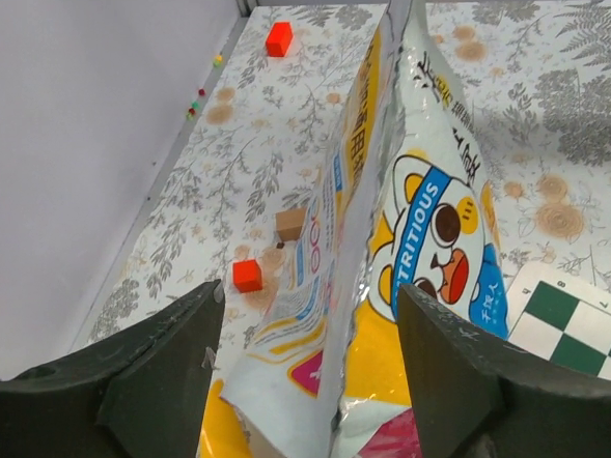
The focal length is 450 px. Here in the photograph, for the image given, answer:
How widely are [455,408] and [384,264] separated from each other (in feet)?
0.465

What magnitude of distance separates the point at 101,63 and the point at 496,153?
45.8 cm

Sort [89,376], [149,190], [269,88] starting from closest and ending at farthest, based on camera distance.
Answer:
[89,376], [149,190], [269,88]

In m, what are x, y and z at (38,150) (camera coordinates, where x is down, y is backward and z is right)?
(-0.076, -0.438, -0.260)

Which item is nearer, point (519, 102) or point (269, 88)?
point (519, 102)

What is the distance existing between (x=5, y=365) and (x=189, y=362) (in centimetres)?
42.2

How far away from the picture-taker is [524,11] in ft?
2.042

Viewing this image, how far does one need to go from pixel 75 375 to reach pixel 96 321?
0.474 m

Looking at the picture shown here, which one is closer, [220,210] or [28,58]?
[28,58]

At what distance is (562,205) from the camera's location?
0.455 m

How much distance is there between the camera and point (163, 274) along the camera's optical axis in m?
0.512

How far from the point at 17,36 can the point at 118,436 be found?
0.454 meters

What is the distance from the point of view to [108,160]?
1.742 feet

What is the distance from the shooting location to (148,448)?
8.5 centimetres

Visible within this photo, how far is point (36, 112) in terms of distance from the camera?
0.433 m

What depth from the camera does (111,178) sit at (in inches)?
21.25

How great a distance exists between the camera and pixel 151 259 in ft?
1.729

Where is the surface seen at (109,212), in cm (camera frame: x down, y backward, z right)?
(-1.9, -54.1, -23.6)

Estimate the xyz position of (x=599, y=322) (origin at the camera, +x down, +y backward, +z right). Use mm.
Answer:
(84, -386, 261)

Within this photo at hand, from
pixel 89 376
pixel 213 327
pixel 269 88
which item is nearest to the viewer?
pixel 89 376

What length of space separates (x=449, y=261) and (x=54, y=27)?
434mm

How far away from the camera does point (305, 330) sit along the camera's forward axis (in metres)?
0.244

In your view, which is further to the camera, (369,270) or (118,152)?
(118,152)
